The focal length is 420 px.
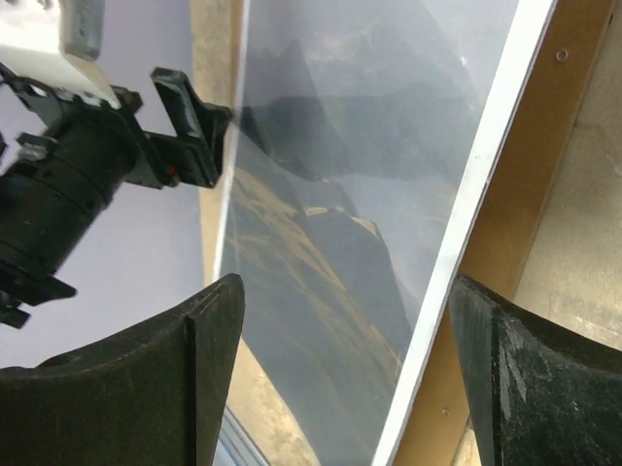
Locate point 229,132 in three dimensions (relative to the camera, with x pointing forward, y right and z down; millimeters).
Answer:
(408, -75, -95)

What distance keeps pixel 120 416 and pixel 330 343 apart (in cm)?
26.1

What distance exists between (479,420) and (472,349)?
1.9 centimetres

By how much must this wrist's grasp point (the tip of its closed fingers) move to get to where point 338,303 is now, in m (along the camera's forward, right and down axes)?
(0.156, 0.008, 0.033)

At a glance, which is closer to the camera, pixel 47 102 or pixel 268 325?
pixel 47 102

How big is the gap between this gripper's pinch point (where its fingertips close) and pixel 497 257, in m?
0.086

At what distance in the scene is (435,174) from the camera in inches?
8.31

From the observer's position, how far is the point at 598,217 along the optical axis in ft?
0.500

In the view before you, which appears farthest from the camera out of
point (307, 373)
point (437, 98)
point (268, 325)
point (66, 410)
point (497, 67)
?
point (268, 325)

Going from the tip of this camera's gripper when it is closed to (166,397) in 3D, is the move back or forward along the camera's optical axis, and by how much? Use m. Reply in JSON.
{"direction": "back", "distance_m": 0.060}

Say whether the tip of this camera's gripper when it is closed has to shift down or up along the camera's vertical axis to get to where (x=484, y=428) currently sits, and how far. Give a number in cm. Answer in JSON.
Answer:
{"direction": "down", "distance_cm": 3.4}

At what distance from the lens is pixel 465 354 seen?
0.125 metres

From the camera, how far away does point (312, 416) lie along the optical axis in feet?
1.212

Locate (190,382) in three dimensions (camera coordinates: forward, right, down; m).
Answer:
(0.102, -0.028, 0.035)

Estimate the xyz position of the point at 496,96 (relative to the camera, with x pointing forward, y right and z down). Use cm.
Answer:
(17.5, 7.9, -5.9)

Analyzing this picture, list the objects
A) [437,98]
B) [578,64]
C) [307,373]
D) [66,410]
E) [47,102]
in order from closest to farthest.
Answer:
[66,410] → [578,64] → [437,98] → [47,102] → [307,373]

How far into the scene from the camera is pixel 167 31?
1.559 ft

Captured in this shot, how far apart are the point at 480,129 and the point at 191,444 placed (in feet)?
0.539

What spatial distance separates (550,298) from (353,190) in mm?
135

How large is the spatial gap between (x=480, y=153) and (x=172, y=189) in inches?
16.39

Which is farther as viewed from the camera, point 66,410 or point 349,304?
point 349,304

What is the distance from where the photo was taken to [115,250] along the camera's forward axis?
505mm

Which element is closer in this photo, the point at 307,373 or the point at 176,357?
the point at 176,357

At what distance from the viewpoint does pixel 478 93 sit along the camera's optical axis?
0.183 meters

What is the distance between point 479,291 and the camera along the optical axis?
118 millimetres

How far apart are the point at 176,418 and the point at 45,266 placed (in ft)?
0.677

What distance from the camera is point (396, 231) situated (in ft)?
0.795
